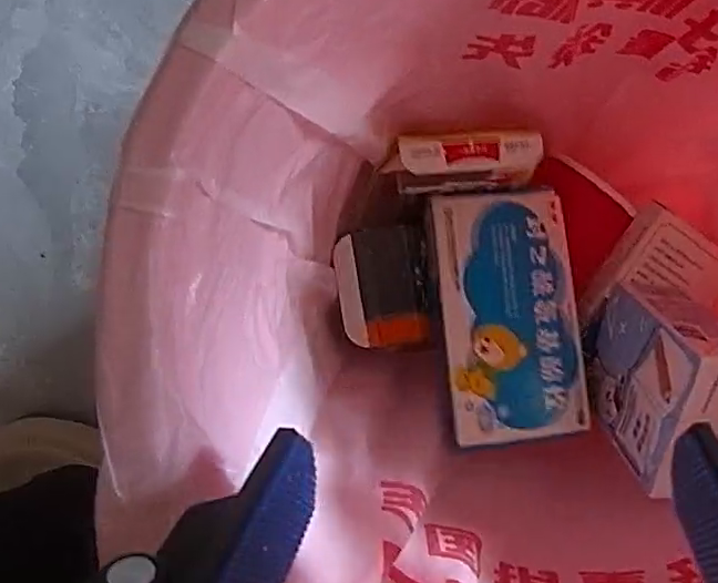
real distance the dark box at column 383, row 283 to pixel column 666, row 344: 11.9 centimetres
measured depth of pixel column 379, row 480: 22.1 centimetres
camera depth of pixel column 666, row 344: 24.5 centimetres
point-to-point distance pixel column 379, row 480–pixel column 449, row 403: 8.4 centimetres
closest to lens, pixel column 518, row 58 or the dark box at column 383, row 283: pixel column 518, row 58
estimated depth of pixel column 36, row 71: 39.0 centimetres
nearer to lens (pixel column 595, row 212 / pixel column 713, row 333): pixel column 713, row 333
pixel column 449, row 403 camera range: 29.7 centimetres
